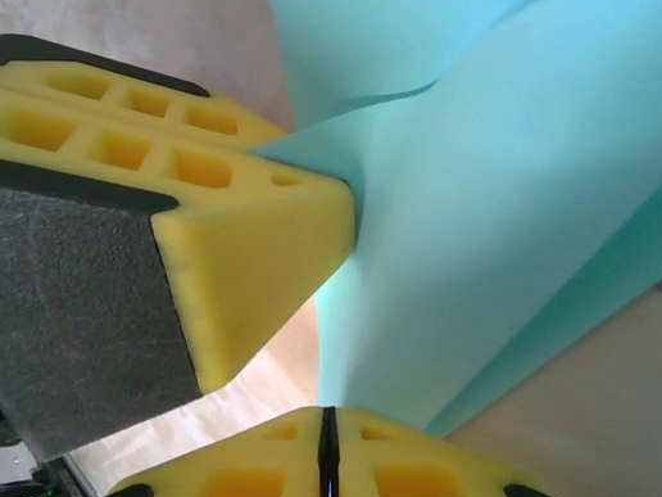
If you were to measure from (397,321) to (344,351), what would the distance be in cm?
1.9

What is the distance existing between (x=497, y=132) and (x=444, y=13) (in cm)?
2.1

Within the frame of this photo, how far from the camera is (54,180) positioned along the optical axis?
6.4 centimetres

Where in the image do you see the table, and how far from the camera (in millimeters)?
(649, 428), 67 millimeters

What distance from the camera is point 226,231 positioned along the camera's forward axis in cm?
7.2

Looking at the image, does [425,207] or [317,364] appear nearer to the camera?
[425,207]

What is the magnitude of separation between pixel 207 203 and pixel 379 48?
0.041 m

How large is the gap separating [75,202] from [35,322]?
2.1 cm

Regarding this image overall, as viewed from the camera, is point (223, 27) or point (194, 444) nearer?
point (223, 27)

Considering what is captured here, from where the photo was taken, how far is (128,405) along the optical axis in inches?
3.31

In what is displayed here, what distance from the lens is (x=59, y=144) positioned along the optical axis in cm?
7.8

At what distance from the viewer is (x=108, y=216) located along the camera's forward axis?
0.063 m

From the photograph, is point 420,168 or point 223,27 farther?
point 223,27

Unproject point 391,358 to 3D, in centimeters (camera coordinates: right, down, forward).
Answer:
(1.2, 2.2, 10.0)

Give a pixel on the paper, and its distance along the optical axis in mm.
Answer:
[534, 120], 68 mm

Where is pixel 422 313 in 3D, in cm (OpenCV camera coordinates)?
(1.6, 1.2, 9.1)

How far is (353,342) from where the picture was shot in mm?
107

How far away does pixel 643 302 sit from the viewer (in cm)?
6.4

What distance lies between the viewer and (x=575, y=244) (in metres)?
0.068
